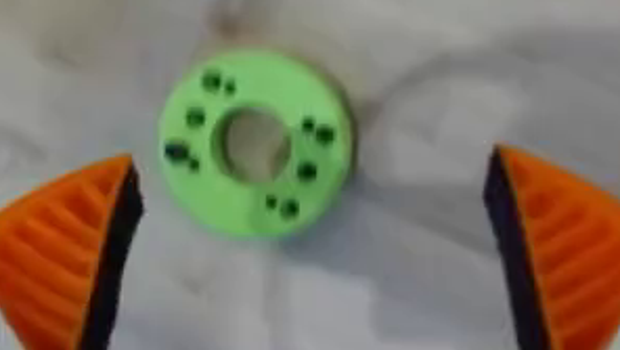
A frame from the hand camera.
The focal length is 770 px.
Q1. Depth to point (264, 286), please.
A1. 37.0 centimeters

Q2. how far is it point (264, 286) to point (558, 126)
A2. 15.4 centimeters

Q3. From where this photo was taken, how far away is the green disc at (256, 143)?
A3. 35.8 centimeters

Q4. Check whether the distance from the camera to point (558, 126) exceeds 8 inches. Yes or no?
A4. yes

